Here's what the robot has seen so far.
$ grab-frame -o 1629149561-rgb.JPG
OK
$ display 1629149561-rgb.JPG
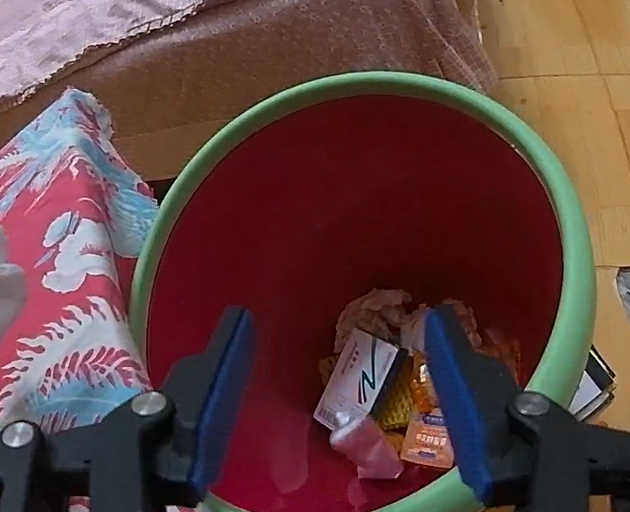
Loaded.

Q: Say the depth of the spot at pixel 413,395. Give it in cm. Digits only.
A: 34.7
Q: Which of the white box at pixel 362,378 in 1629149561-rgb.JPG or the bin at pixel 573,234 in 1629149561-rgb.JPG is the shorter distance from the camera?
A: bin
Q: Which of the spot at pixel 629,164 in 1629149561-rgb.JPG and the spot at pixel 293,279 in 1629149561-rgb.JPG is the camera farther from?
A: spot at pixel 629,164 in 1629149561-rgb.JPG
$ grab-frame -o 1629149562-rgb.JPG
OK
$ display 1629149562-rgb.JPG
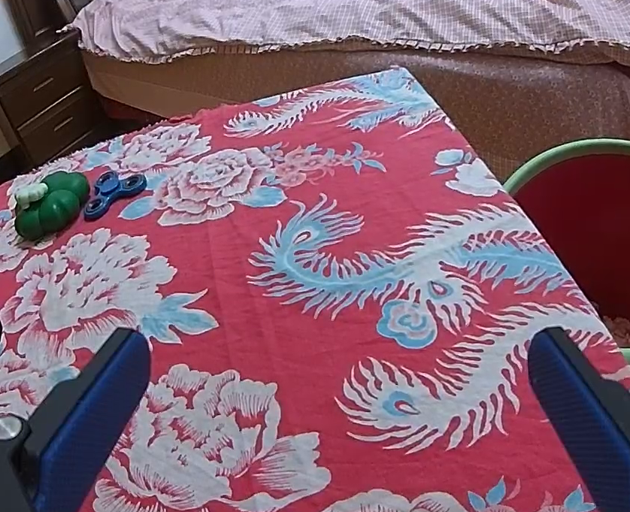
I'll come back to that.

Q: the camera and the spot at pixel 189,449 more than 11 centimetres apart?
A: yes
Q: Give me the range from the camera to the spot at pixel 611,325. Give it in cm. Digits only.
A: 44.4
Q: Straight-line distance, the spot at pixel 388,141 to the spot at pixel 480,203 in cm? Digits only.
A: 12.0
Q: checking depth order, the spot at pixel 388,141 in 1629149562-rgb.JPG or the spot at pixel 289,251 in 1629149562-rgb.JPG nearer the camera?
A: spot at pixel 289,251 in 1629149562-rgb.JPG
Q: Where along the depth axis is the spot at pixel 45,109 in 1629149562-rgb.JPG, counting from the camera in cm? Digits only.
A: 154.6
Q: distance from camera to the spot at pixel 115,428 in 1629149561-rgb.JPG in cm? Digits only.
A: 7.3
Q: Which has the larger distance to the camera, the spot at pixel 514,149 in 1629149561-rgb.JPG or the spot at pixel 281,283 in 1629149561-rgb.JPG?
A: spot at pixel 281,283 in 1629149561-rgb.JPG
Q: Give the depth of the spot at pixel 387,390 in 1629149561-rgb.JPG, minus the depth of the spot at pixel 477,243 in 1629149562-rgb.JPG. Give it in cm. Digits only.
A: 5.6
